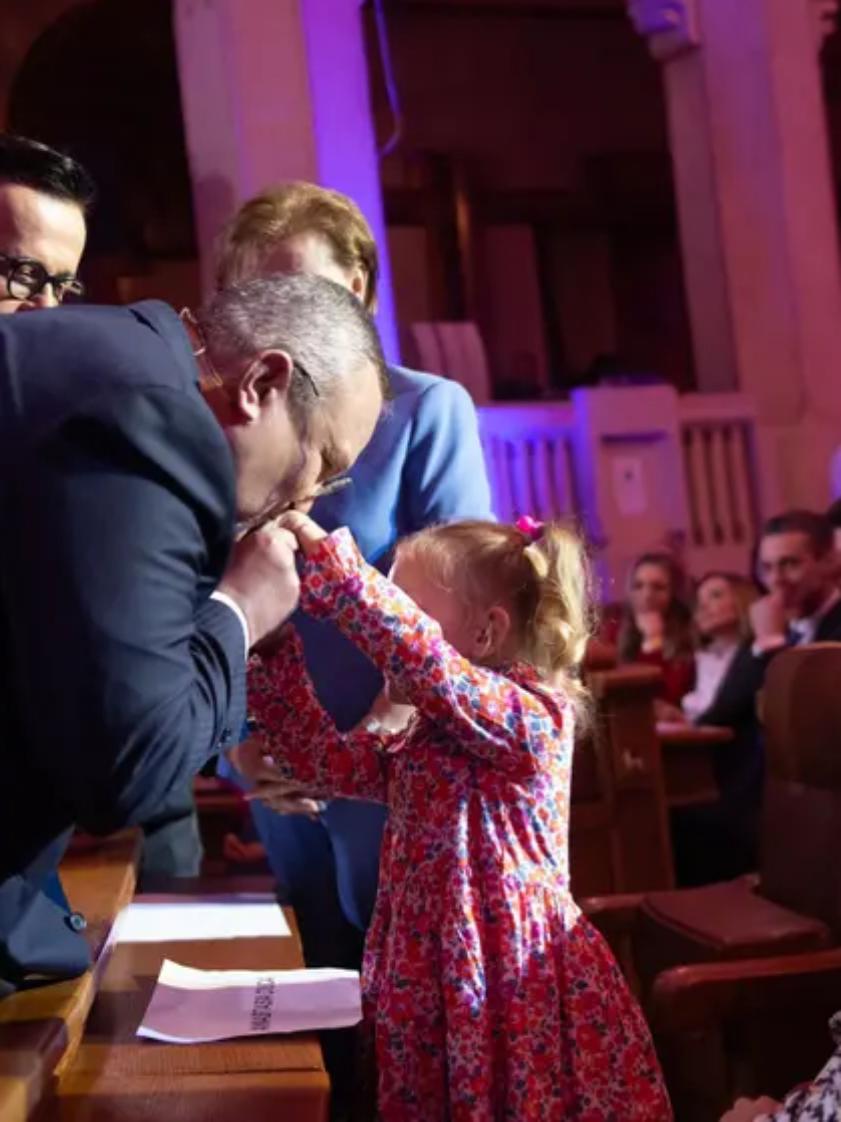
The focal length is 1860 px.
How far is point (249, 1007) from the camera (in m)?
1.780
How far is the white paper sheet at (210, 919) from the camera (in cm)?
231.2
